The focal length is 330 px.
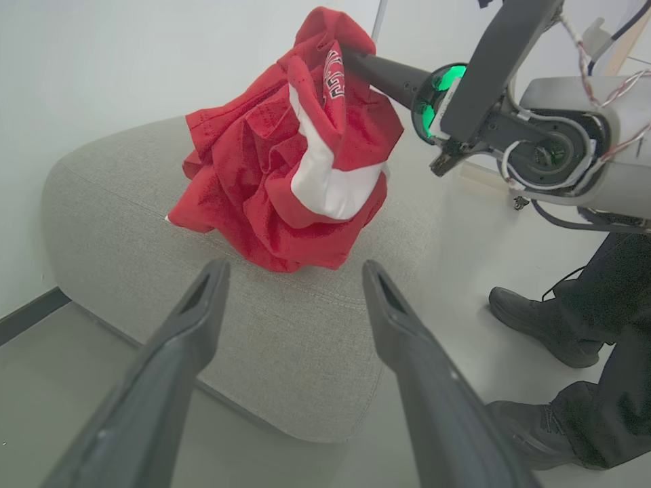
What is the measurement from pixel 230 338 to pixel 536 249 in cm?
132.8

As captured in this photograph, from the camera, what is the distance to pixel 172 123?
571 millimetres

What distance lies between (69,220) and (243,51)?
24.27 inches

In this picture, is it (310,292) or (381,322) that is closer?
(381,322)

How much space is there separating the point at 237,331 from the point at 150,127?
0.399 metres

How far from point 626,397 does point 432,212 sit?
0.406m

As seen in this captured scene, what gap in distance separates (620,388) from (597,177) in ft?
1.535

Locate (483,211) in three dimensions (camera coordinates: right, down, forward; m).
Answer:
(0.690, -0.143, 1.519)

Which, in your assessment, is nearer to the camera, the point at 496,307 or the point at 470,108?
the point at 470,108

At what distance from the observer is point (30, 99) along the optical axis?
419 mm

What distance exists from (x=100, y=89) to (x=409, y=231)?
545 mm

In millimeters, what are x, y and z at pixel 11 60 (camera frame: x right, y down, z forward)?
(-409, -243, 382)

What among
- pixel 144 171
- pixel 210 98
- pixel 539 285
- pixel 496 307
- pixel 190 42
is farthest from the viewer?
pixel 539 285

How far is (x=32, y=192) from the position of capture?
468mm

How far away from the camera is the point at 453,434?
74mm

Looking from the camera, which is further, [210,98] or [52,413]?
[210,98]

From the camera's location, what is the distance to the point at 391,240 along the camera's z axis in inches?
16.96

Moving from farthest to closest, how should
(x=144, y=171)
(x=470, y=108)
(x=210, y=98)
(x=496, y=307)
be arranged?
(x=496, y=307), (x=210, y=98), (x=144, y=171), (x=470, y=108)

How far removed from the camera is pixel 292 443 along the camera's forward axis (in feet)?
1.709

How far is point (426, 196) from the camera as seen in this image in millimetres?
570

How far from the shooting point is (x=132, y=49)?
1.774 ft

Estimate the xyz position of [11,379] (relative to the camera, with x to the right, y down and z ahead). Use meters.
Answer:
(-0.505, 0.220, 0.457)

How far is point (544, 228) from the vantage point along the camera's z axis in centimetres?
152.1
